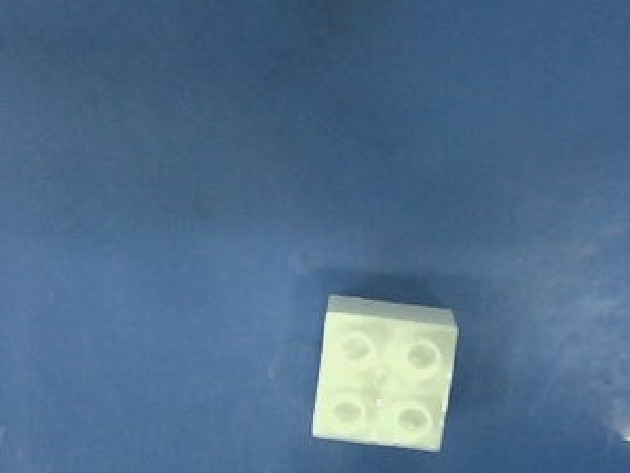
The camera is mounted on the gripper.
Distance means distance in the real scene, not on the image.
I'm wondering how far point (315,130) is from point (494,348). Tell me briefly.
7.4 centimetres or so.
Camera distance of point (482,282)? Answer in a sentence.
I'd say 22.8 centimetres.
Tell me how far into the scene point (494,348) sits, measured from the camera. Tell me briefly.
Close to 23.1 centimetres.
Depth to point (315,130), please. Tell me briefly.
22.4 centimetres or so.
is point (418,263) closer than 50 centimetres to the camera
Yes
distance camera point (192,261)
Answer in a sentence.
I'd say 23.2 centimetres.
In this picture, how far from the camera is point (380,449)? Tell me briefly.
23.7 centimetres or so.
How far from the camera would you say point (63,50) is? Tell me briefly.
22.5 centimetres.
